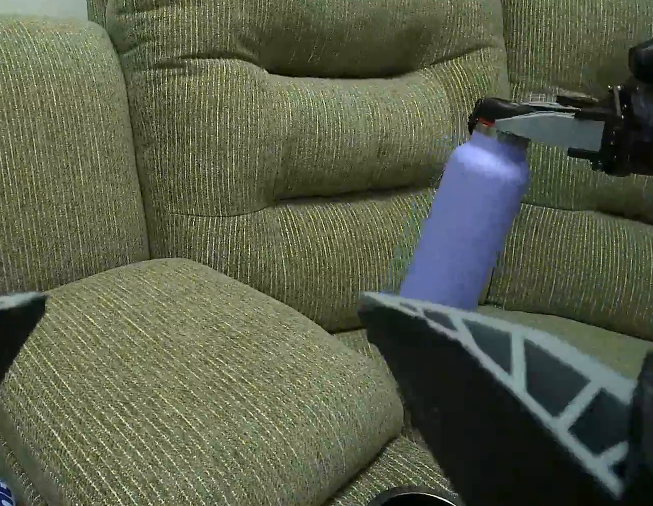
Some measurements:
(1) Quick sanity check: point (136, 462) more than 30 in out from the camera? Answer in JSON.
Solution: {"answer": false}
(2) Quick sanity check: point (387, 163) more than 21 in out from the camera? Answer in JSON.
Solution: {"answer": true}
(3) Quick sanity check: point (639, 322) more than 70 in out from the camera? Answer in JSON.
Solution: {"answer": false}
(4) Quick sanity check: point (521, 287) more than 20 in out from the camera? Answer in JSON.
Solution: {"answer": true}
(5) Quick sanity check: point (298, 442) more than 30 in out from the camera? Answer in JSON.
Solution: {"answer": false}
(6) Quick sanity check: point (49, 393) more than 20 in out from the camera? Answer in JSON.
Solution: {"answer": false}
